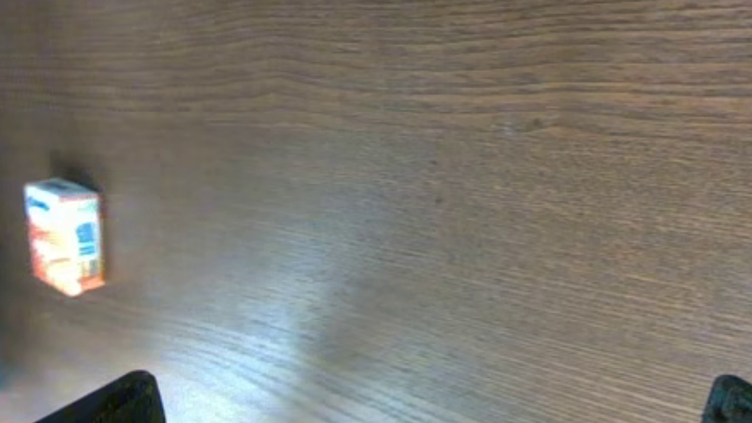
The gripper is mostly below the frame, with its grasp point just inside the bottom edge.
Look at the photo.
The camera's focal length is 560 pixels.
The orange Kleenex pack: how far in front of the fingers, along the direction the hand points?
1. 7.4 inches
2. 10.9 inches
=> 2
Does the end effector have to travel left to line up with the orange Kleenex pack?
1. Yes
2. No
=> 1
